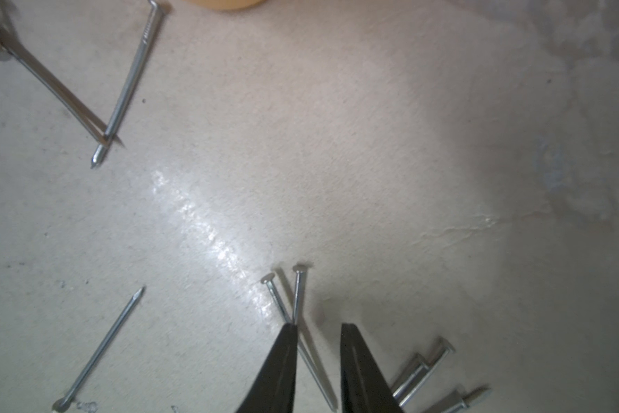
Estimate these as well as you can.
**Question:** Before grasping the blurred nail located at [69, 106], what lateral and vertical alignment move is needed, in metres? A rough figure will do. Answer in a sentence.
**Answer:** Move the gripper 0.12 meters left and 0.08 meters up.

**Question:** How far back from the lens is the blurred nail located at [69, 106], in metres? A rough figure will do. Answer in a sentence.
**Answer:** It's 0.11 meters away.

